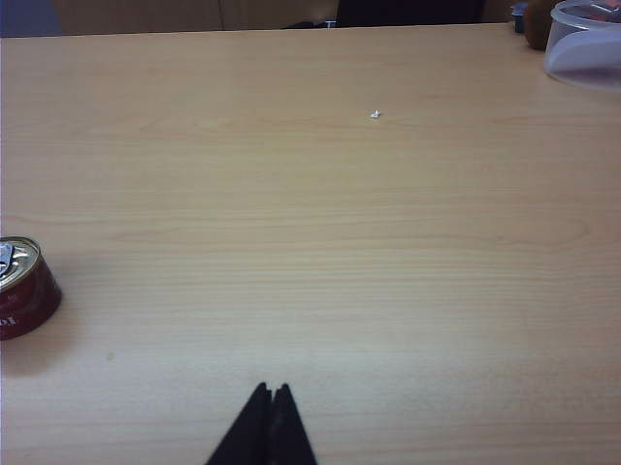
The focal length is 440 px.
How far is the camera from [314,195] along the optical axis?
1.241ft

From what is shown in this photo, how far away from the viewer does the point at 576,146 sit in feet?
1.430

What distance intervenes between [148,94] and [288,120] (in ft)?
0.686

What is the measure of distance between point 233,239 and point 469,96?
0.375m

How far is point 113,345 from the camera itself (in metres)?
0.255

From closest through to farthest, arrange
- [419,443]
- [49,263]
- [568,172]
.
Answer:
[419,443], [49,263], [568,172]

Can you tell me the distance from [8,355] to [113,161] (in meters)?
0.231

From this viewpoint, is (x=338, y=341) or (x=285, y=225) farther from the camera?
(x=285, y=225)

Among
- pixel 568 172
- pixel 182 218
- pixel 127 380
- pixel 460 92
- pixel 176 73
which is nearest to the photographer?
pixel 127 380

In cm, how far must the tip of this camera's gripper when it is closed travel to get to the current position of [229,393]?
14.5

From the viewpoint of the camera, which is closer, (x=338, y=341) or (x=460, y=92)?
(x=338, y=341)

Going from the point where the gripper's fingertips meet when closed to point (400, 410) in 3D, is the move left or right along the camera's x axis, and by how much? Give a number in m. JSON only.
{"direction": "right", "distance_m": 0.051}

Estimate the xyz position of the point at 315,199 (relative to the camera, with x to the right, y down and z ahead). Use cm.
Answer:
(0.0, -2.7, 37.3)

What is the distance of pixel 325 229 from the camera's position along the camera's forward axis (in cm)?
33.9

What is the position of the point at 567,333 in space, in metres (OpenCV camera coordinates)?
(0.145, 0.059, 0.256)

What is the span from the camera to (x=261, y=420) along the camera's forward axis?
0.086 m

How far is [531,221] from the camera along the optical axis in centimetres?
34.1

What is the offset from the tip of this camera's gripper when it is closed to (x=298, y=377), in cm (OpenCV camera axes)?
(-0.1, 4.1, 13.9)

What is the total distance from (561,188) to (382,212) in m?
0.157

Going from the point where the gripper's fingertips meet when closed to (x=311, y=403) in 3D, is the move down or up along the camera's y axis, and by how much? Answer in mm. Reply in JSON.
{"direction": "down", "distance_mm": 50}

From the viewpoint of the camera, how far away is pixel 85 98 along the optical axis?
22.54 inches

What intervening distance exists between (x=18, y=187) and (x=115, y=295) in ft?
0.638

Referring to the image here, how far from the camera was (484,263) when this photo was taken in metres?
0.304

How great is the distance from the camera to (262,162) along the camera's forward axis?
42.7 cm

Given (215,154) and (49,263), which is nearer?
(49,263)

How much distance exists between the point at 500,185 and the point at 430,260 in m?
0.125

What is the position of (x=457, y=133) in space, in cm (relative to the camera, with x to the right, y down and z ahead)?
(15.0, -10.4, 46.8)
